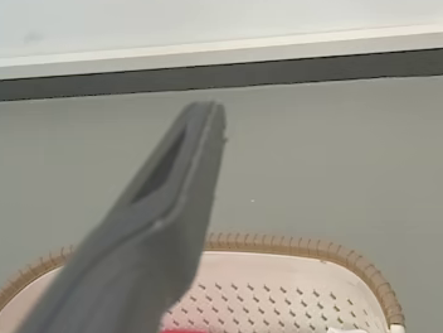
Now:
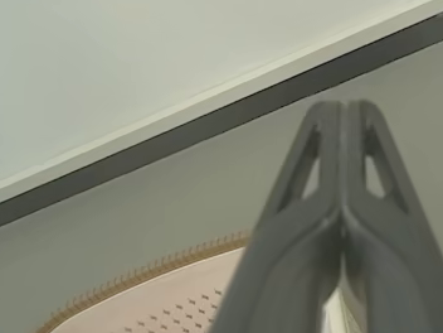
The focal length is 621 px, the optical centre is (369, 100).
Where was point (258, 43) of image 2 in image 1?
[366, 3]
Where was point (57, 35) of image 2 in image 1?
out of view
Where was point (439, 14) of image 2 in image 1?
out of view
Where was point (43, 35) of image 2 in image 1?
out of view
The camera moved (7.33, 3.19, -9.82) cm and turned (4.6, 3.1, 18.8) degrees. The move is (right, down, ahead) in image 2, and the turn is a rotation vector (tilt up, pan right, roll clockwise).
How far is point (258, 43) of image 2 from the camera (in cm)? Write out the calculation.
Same point in image 1: (366, 3)
Lens distortion: small
With the camera's turn undone = (366, 3) rotated by (-4.6, -3.1, -18.8) degrees = (310, 64)
Disparity in x = 310 - 258 = 52 px
Pixels from centre = 310 - 369 = -59 px
Depth = (focal length * move right - pixels from centre * move ahead) / disparity = (621 * 7.33 - (-59) * (-9.82)) / 52 = (4551.93 - 579.38) / 52 = 3972.55 / 52 = 76.4 cm
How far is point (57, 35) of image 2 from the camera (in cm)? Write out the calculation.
Same point in image 1: out of view, so can't triangulate
Depth ≈ 70.7 cm
